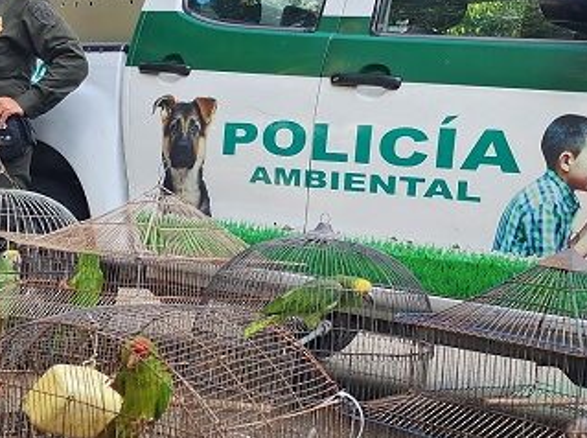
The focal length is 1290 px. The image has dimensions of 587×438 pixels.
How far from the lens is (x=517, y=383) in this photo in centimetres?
437

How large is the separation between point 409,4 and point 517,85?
74cm

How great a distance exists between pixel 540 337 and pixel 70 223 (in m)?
2.73

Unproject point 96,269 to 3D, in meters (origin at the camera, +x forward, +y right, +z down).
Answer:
(4.71, -0.72, 0.19)

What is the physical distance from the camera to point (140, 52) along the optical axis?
19.9 ft

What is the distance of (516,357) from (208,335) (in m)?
1.03

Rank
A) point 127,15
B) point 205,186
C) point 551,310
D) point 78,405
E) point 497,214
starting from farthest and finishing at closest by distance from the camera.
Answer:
1. point 127,15
2. point 205,186
3. point 497,214
4. point 551,310
5. point 78,405

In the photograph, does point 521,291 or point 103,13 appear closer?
point 521,291

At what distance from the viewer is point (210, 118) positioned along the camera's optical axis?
570 centimetres

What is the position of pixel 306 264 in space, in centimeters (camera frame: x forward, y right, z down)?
(484, 5, 17)

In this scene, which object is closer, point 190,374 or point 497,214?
point 190,374

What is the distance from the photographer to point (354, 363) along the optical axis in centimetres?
553

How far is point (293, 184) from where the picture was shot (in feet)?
17.7

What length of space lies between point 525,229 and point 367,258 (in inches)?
23.2

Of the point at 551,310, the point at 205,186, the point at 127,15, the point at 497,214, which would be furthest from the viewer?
the point at 127,15

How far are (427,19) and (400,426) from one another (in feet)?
7.28

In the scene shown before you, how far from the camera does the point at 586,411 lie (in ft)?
11.7

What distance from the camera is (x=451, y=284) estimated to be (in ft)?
16.0

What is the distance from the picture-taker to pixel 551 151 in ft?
15.3

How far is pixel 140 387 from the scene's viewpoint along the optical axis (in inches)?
115

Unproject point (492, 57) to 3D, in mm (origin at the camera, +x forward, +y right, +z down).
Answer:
(4875, 752, -609)

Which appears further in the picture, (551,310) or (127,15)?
(127,15)

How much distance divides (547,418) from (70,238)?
90.2 inches
